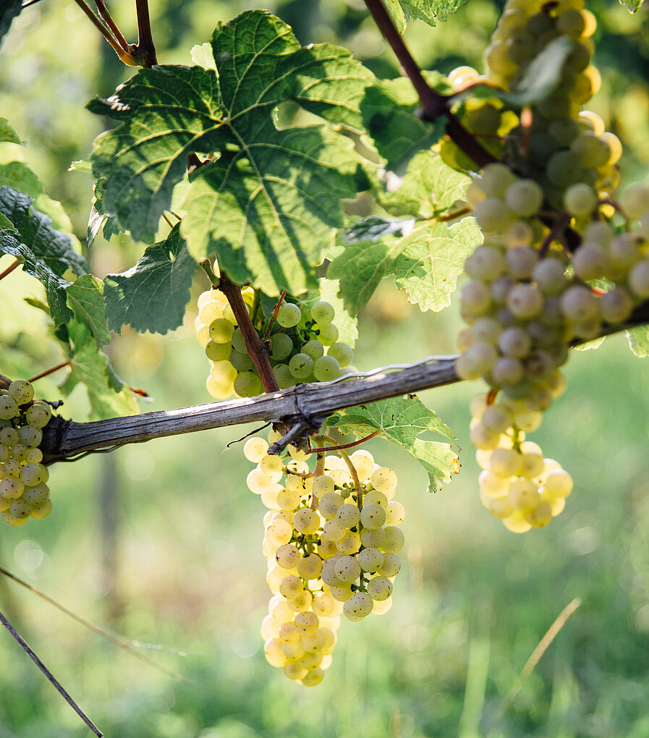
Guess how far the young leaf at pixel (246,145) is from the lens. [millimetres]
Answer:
I'd say 480 millimetres.
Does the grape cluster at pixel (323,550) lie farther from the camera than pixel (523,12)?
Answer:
Yes.
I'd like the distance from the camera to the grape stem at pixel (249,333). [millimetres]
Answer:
Estimated at 542 millimetres.
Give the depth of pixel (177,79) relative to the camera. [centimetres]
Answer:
Close to 48.1 centimetres.
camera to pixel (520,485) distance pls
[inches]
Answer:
Estimated at 16.8 inches.
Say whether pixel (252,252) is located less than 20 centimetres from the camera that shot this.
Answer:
No.
